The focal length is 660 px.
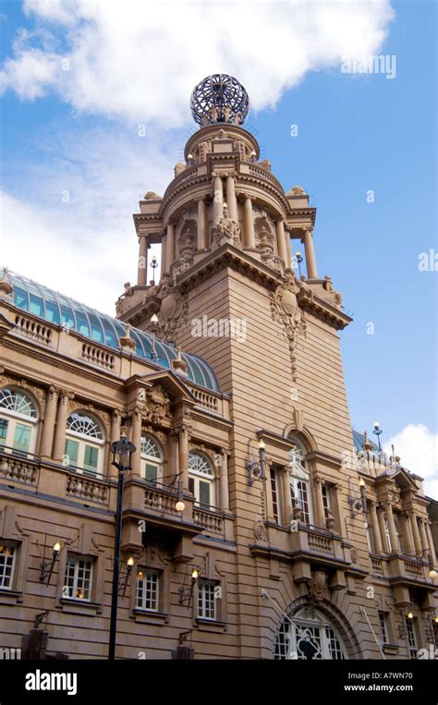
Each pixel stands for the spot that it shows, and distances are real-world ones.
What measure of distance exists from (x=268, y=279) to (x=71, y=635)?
2378 cm

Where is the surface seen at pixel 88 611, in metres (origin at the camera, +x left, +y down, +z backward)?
(4.68, 9.26, -23.78)

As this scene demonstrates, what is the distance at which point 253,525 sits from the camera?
31.2m

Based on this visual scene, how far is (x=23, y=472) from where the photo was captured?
2417 cm

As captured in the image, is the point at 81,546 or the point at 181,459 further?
the point at 181,459

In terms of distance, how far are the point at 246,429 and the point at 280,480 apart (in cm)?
326

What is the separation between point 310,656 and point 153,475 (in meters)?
11.4

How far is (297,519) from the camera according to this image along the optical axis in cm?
3256

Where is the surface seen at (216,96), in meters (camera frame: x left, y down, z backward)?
(0.20, -22.19, -57.56)

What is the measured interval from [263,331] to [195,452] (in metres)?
9.67

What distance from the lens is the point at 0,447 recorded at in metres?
24.2

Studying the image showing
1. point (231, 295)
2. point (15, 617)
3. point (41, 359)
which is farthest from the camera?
point (231, 295)

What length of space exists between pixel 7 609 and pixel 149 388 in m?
11.1

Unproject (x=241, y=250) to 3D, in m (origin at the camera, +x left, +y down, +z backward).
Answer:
(-1.33, -5.95, -38.91)

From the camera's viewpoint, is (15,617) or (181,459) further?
(181,459)

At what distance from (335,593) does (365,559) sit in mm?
4239

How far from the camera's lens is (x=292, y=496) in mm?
35125

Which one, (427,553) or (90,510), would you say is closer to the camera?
(90,510)

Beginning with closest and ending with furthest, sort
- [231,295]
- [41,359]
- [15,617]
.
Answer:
[15,617], [41,359], [231,295]

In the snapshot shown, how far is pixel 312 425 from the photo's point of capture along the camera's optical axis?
38.2 metres

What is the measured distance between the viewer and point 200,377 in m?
34.7

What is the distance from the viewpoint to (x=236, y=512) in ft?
102

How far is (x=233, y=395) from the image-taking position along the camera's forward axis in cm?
3419
